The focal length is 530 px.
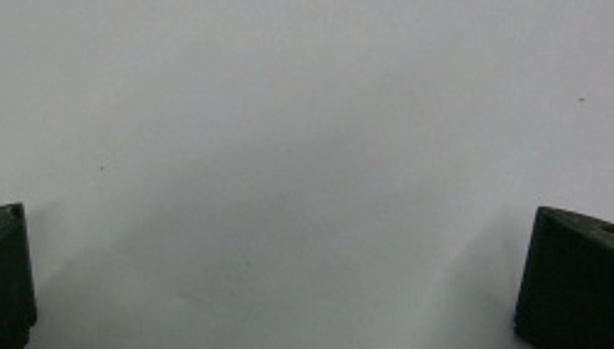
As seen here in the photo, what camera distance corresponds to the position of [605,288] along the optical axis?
0.076 m

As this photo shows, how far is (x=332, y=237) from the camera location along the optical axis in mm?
107

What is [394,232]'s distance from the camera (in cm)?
10.9

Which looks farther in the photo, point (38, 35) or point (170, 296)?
point (38, 35)

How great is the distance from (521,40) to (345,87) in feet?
0.152

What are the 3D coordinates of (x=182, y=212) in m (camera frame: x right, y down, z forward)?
(-0.025, 0.008, 0.105)

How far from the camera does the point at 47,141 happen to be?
0.109m

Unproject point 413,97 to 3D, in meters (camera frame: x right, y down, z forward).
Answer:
(0.024, -0.017, 0.126)

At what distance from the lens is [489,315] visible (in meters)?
0.103

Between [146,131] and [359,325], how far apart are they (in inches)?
2.36

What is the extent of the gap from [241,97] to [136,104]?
0.024m

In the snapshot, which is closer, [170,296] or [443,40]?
[170,296]

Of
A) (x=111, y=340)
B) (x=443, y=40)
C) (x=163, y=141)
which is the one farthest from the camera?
(x=443, y=40)

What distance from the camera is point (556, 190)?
0.119m

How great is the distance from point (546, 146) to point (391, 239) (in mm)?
42

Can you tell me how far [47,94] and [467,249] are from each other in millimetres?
96

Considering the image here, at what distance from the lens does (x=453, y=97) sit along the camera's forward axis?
12.8 cm

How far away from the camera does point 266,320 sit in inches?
3.82

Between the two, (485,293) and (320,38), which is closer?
(485,293)

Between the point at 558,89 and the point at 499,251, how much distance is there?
46 mm

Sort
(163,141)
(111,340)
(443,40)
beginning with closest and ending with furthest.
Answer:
1. (111,340)
2. (163,141)
3. (443,40)

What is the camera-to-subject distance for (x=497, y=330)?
0.335 ft

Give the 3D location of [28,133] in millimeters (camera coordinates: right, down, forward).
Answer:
(-61, -9, 110)
